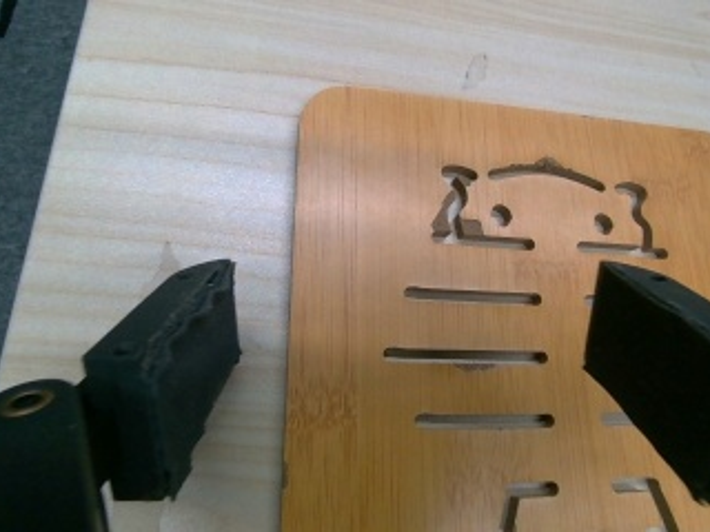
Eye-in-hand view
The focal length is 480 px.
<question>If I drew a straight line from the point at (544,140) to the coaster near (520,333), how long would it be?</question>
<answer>6.1 cm</answer>
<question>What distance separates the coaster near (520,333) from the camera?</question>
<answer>12.4 cm</answer>
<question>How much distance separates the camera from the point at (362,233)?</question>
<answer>12.6 cm</answer>
